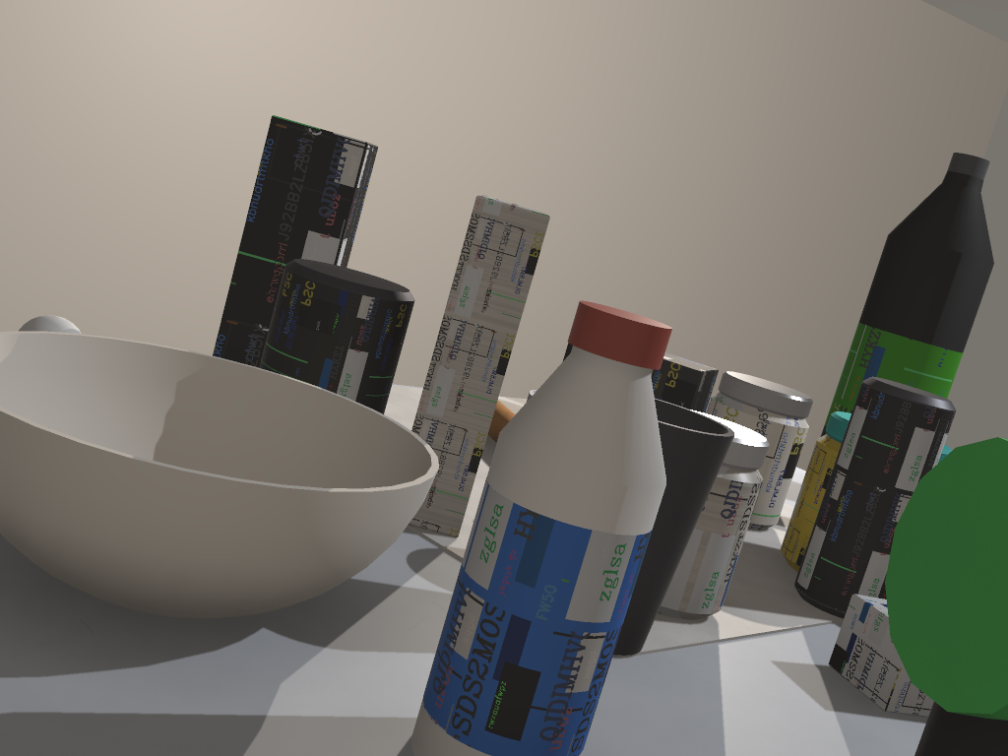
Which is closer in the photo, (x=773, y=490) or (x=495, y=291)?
(x=495, y=291)

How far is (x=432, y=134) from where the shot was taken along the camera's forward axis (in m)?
4.551

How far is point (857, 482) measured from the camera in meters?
0.660

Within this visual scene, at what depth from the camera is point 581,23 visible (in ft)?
15.496

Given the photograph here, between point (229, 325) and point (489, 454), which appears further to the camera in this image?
point (489, 454)

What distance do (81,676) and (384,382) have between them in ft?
0.999

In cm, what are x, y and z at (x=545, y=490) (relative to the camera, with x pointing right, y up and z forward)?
(1.2, -3.3, 34.9)

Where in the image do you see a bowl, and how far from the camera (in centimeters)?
[186, 515], 36.9 centimeters

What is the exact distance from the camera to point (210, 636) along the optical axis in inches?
16.56

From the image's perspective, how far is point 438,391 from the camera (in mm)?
600

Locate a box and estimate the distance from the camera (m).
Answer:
[474,351], 0.596 m

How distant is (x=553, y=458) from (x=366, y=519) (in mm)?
87

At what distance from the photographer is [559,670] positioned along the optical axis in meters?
0.356

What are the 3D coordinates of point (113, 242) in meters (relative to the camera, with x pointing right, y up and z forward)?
(-1.356, 0.470, 4.100)

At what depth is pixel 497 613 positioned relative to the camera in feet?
1.169

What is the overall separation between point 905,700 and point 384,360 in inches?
12.29

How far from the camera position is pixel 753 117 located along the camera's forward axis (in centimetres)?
525.3

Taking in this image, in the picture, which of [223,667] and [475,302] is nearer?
[223,667]

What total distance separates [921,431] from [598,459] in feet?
1.186
